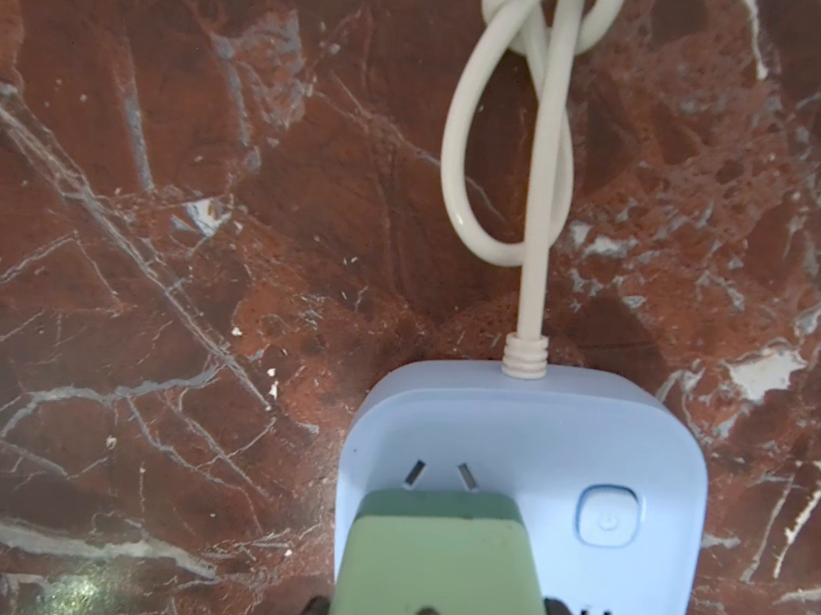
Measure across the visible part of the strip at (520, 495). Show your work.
Actual size ≈ 9.9 cm
Edges: (352, 424), (695, 569)
Size in the image = √((695 − 352)² + (569 − 424)²) = 372 px
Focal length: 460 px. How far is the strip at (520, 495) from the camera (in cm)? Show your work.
Distance from the camera = focal length × actual size ÷ size in the image = 460 × 9.9 ÷ 372 = 12.2 cm
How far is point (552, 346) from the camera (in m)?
0.141
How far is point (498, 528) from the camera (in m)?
0.101
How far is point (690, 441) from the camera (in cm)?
11.7
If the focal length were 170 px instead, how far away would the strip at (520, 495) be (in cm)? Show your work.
Distance from the camera = focal length × actual size ÷ size in the image = 170 × 9.9 ÷ 372 = 4.5 cm
